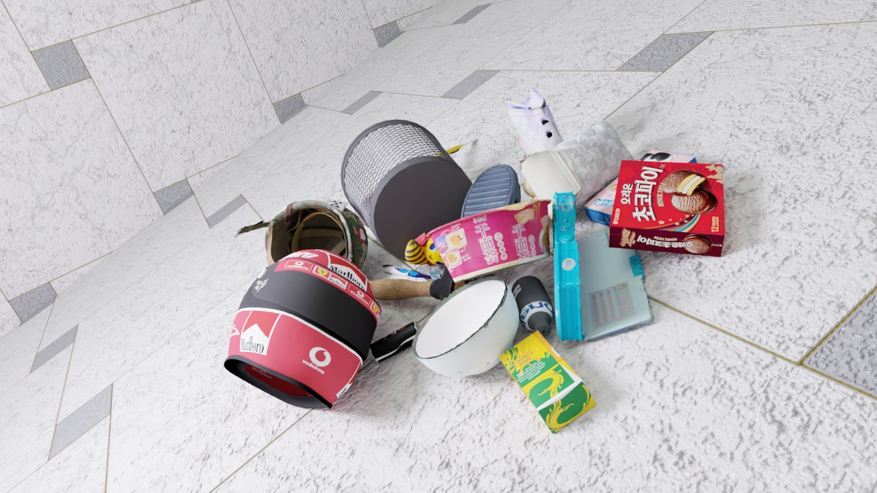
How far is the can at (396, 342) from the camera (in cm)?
95.5
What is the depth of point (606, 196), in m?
0.926
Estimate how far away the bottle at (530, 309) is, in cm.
83.9
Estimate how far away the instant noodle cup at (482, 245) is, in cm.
86.8
